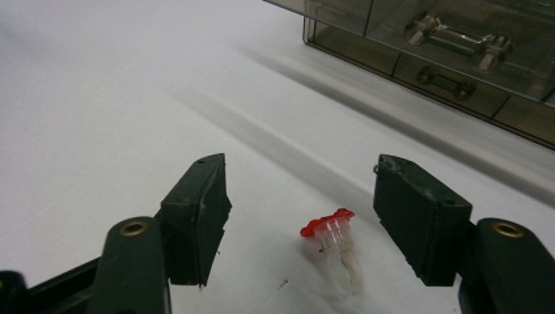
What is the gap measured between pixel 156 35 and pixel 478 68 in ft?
0.83

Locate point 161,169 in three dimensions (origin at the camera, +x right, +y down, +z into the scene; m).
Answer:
(-0.067, 0.007, 0.165)

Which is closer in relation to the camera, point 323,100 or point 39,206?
point 39,206

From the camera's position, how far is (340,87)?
0.693 feet

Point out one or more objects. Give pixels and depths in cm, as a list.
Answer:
- red cap (313, 226): 12.6 cm

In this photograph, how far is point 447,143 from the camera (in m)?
0.18

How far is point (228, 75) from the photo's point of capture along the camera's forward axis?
220 mm

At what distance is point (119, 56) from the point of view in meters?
0.24

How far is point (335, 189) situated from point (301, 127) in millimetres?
50

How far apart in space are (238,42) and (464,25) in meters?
0.19

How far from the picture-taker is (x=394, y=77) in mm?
212

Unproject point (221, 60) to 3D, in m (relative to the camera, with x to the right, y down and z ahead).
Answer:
(-0.045, -0.078, 0.232)

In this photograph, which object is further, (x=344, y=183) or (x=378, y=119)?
(x=378, y=119)

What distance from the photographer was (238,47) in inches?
9.61

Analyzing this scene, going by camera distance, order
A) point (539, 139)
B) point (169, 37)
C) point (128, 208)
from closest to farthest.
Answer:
point (128, 208), point (539, 139), point (169, 37)

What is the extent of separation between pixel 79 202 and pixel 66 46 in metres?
0.17

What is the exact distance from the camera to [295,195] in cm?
15.4

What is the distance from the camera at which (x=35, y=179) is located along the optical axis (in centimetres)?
16.0
